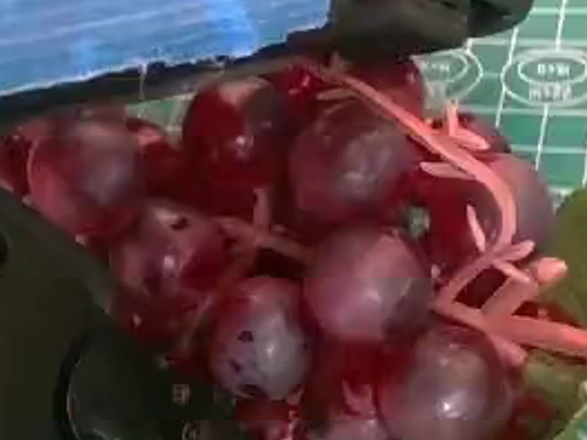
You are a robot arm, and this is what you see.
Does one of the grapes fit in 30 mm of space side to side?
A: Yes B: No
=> A: Yes
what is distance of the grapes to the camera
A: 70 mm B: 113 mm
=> B: 113 mm
